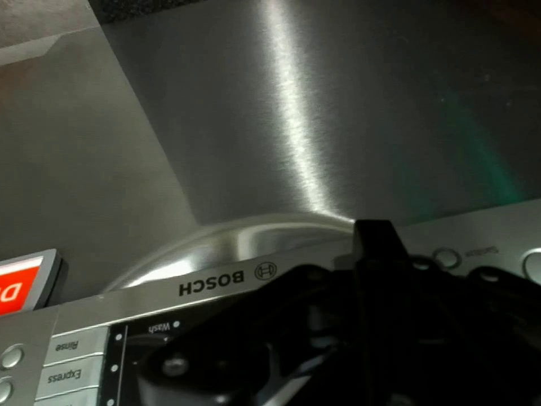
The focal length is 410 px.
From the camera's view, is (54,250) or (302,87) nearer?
(54,250)

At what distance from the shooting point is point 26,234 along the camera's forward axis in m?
0.313

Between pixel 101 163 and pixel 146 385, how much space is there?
1.052 feet

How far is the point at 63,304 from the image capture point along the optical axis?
0.226 meters

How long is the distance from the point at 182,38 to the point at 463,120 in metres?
0.428

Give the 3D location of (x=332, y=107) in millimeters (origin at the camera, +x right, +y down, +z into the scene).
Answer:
(53, -82, 353)

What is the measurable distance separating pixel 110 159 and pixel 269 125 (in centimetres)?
14.2

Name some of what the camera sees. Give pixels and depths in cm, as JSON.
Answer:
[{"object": "smaller round button", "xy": [447, 258], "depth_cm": 19.4}, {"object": "Bosch logo", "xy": [265, 271], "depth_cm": 21.0}]

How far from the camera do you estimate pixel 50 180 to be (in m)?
0.366

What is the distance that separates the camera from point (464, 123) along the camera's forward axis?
11.64 inches

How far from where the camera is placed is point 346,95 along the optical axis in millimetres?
364

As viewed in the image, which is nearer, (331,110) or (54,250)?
(54,250)

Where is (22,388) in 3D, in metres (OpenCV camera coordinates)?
(-0.113, 0.085, 0.197)

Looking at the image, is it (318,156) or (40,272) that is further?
(318,156)

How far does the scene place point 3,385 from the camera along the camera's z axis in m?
0.200

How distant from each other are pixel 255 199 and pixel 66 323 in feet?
0.428

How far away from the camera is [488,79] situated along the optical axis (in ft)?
1.096

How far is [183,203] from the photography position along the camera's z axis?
0.976 feet
